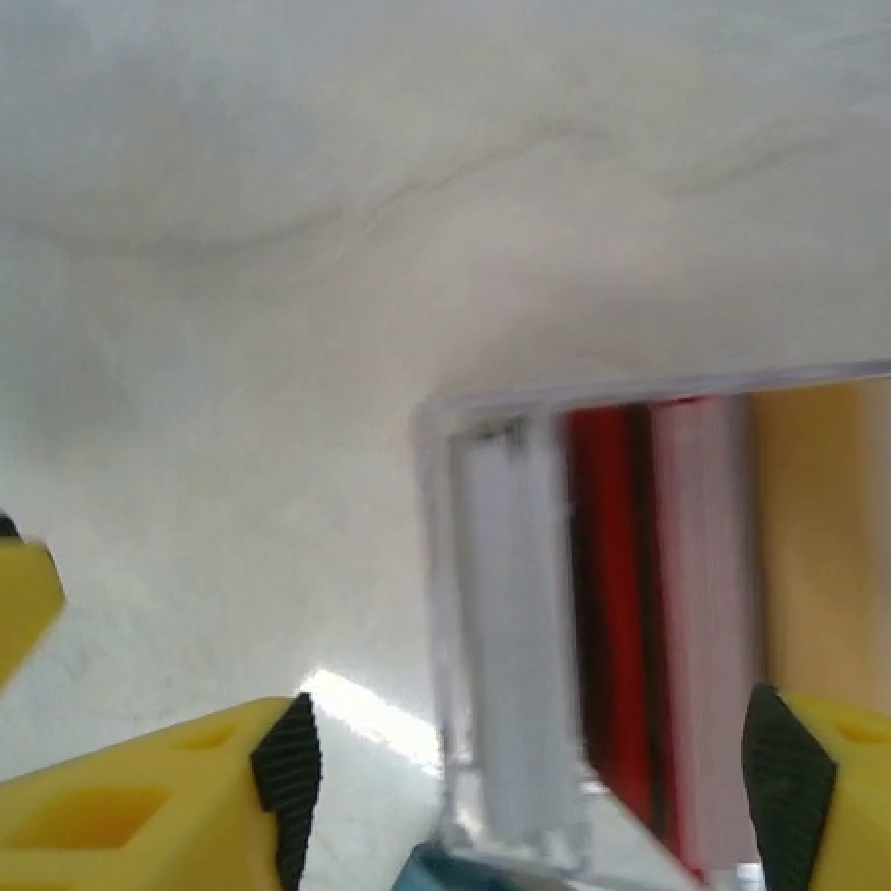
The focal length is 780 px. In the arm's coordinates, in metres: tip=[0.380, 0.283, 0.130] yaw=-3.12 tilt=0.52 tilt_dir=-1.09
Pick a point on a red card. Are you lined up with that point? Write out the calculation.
Red card: pixel (612, 600)
Where the gripper would land: (606, 622)
Offset right in the picture ~ 0.001 m
Offset up in the picture ~ 0.005 m
Picture right, in the arm's axes = (cos(yaw), sin(yaw)) = (cos(-3.12), sin(-3.12)) = (-1.000, -0.022)
Picture up, in the arm's axes = (-sin(yaw), cos(yaw)) = (0.022, -1.000)
Move = offset right * picture right + offset up * picture up = 0.001 * (-1.000, -0.022) + 0.005 * (0.022, -1.000) = (-0.001, -0.005) m
New position = tip + move = (0.380, 0.283) + (-0.001, -0.005) = (0.379, 0.278) m
Length of the move = sqrt((-0.001)**2 + (-0.005)**2) = 0.005 m
Lined up (within 0.02 m)? 0.005 < 0.02, so yes
